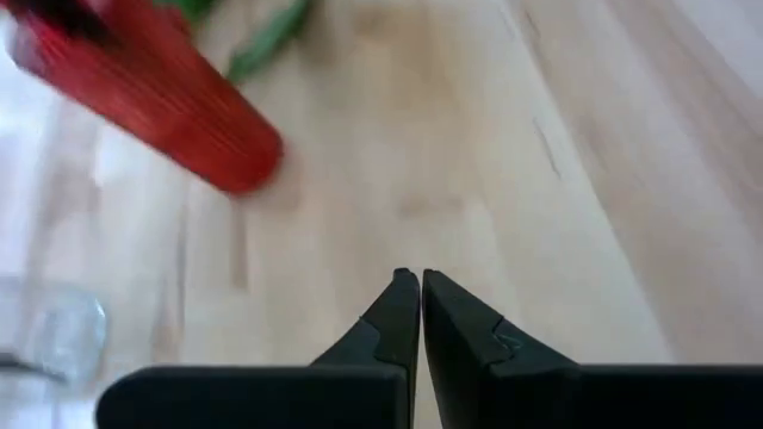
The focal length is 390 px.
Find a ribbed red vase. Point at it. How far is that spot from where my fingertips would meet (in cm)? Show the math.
Where the fingertips would meet: pixel (420, 285), depth ≈ 11.0 cm
Ribbed red vase: pixel (141, 79), depth ≈ 15.3 cm
Ahead = object depth - fingertip depth = 15.3 - 11.0 = 4.3 cm
Right of the fingertips ≈ -10.8 cm
Down from the fingertips ≈ -7.5 cm
Straight-line distance = sqrt(ahead^2 + right^2 + down^2) = sqrt(4.3^2 + (-10.8)^2 + (-7.5)^2) = 13.8 cm
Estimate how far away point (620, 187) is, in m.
0.17
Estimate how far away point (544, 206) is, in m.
0.17
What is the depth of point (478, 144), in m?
0.20
